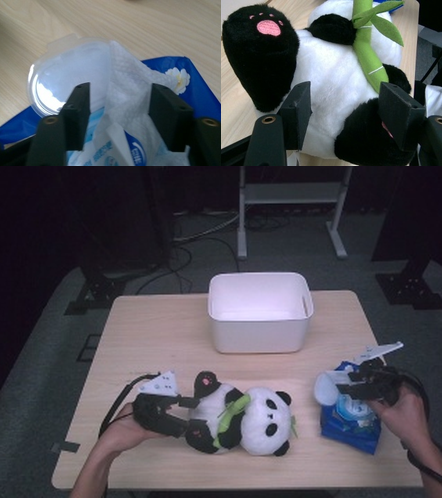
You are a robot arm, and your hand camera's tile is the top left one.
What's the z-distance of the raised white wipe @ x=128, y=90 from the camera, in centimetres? Maybe 10.1 cm.
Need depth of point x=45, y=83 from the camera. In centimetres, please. Maybe 12.3 cm.
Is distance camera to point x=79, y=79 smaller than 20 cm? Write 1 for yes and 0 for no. 1
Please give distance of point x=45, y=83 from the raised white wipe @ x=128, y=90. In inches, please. 2.7 in
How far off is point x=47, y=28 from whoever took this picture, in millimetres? I'd estimate 192 mm.
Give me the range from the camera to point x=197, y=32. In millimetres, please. Close to 202 mm.
